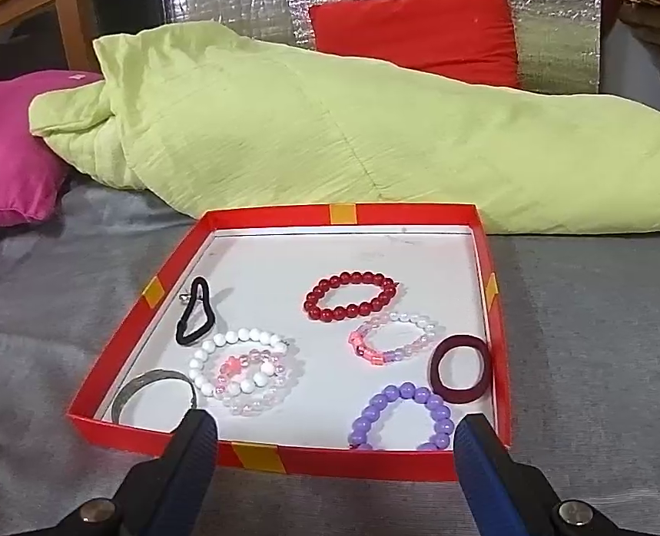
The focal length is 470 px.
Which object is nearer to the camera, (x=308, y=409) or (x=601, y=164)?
(x=308, y=409)

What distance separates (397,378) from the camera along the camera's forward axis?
28.8 centimetres

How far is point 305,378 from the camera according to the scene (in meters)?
0.298

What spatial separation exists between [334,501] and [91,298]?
0.319m

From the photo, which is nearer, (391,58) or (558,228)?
(558,228)

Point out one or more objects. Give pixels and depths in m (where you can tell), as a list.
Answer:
- dark red ring band (460, 368)
- white bead bracelet (240, 361)
- black hair tie (195, 321)
- red tray (339, 215): 0.449 m
- red bead bracelet (351, 296)
- pink-and-clear bracelet (393, 342)

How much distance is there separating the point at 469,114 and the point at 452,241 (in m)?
0.135

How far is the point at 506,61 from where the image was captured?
810mm

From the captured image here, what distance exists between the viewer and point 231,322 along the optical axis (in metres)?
0.358

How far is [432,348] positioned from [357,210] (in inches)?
7.06

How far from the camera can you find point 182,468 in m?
0.086

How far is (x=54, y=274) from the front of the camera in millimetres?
482

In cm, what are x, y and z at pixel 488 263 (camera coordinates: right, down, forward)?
(11.8, -0.5, 34.1)

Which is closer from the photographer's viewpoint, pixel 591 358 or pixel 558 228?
pixel 591 358

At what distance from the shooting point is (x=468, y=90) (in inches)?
18.56

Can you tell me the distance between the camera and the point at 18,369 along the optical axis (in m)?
0.338

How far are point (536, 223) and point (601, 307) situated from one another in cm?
11.4

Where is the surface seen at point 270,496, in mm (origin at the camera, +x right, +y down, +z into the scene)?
(-32, 121, 230)
